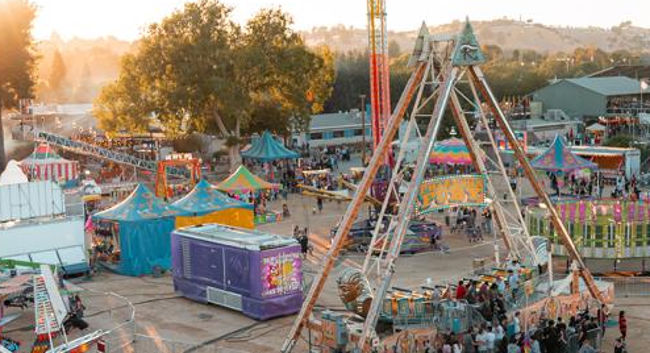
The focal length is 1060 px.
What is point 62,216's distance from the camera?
37.8 metres

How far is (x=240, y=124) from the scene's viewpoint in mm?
76235

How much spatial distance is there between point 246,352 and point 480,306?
20.0ft

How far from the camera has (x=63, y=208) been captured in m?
38.2

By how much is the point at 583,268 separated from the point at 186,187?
32.9 m

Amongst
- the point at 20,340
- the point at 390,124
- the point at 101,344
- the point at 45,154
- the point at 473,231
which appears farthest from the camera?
the point at 45,154

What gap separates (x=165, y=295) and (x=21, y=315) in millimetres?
4997

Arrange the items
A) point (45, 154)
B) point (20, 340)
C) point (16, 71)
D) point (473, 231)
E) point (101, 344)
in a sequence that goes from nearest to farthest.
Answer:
point (101, 344)
point (20, 340)
point (473, 231)
point (45, 154)
point (16, 71)

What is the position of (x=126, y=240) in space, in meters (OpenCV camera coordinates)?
(-7.09, 2.35, 39.34)

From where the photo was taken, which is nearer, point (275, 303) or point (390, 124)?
point (390, 124)

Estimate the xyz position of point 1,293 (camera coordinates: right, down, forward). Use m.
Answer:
(-7.73, 2.84, 26.47)

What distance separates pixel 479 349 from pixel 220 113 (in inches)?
2117

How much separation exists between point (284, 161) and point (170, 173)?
48.0ft

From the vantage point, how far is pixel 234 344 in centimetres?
2828

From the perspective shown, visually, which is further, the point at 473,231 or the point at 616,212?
the point at 473,231

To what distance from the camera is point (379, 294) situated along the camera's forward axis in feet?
76.9

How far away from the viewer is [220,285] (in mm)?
32553

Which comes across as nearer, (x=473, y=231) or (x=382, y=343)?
(x=382, y=343)

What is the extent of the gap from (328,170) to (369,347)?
47088mm

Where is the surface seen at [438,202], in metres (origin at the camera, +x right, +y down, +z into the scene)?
(2.89, 0.65, 26.83)

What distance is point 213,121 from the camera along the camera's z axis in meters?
78.0

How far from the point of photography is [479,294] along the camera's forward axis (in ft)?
85.1

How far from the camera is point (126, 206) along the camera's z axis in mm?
40463
